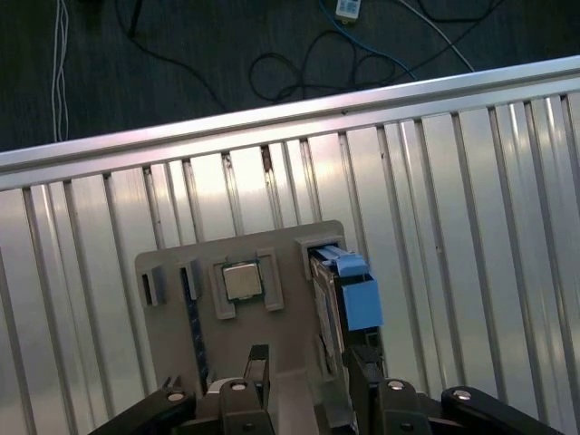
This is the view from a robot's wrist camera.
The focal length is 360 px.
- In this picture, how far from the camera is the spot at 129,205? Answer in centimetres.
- 35.7 cm
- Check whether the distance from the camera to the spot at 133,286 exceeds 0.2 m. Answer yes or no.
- yes
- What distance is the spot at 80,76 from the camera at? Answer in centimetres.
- 117.0 cm
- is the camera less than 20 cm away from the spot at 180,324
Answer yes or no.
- no
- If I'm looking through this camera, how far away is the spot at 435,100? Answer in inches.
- 14.6 in
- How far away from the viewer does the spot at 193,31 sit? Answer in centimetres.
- 117.7 cm
